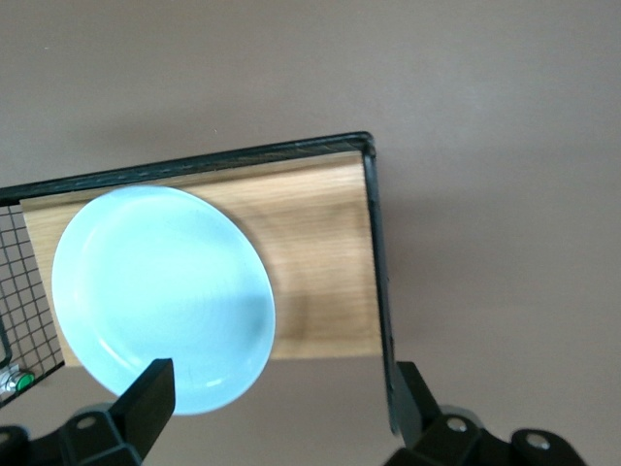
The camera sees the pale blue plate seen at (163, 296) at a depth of 11.9 inches.
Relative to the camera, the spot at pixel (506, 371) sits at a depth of 17.1 inches.
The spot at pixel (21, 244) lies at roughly 20.1 inches from the camera.
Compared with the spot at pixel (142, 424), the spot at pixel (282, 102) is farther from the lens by 11.5 inches.
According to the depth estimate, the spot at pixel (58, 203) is 12.1 inches from the camera.
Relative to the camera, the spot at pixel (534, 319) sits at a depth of 16.4 inches.
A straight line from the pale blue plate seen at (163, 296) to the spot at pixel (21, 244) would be 13.7 inches long.
